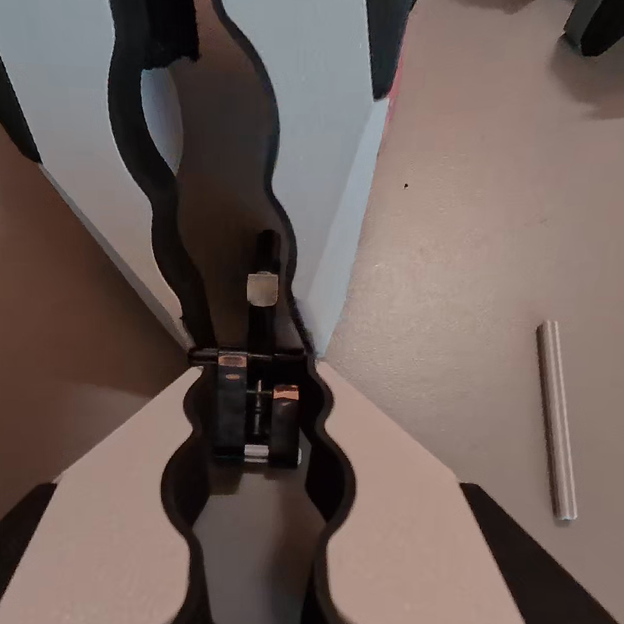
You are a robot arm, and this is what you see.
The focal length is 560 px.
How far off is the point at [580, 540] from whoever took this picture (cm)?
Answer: 14.5 cm
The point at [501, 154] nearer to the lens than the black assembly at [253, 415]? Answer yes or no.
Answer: no
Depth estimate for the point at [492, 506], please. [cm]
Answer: 8.8 cm
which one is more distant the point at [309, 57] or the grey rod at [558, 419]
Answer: the grey rod at [558, 419]
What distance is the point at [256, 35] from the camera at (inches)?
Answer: 4.4 in
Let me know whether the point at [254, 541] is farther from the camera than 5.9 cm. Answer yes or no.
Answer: yes
